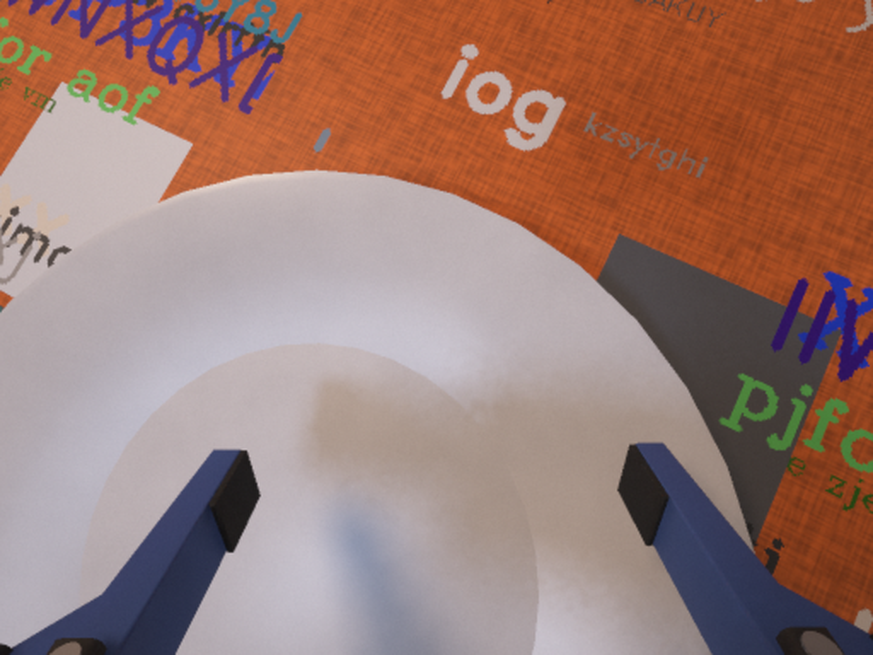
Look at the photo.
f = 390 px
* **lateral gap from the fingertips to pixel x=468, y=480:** right: 10 mm
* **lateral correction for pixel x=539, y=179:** right: 37 mm
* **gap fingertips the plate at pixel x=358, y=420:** 40 mm
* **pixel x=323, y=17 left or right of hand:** left
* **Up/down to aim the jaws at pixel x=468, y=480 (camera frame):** down
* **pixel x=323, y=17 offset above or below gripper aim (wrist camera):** up: 117 mm
